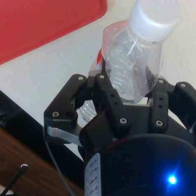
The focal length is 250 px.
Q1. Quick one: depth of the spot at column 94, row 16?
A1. 485 mm

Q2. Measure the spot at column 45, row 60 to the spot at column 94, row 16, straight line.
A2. 177 mm

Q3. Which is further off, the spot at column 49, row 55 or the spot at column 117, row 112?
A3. the spot at column 49, row 55

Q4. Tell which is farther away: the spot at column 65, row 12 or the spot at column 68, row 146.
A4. the spot at column 68, row 146

